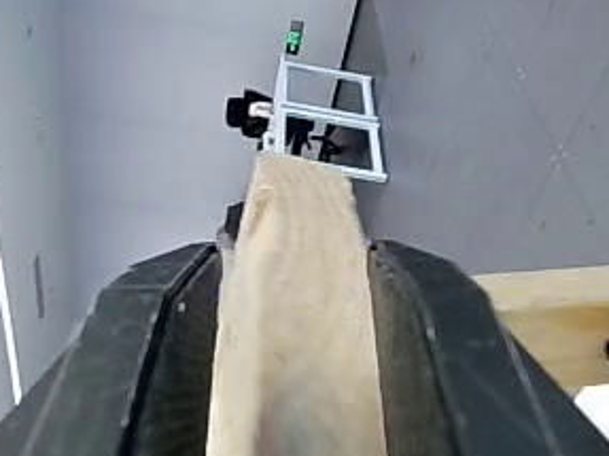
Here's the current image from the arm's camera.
(1) From where the camera stands, is the spot at (113, 331) or the spot at (385, 363) closer? Answer in a sentence.
Solution: Between the spot at (113, 331) and the spot at (385, 363), the one closer to the camera is the spot at (113, 331).
(2) What distance is there between the spot at (153, 302) and the board located at (291, 416), in inches? Answer in a sentence.
Solution: Going straight from the spot at (153, 302) to the board located at (291, 416) covers 1.2 inches.
(3) Is the spot at (501, 399) set back farther from the camera than the board located at (291, 416)?
Solution: no
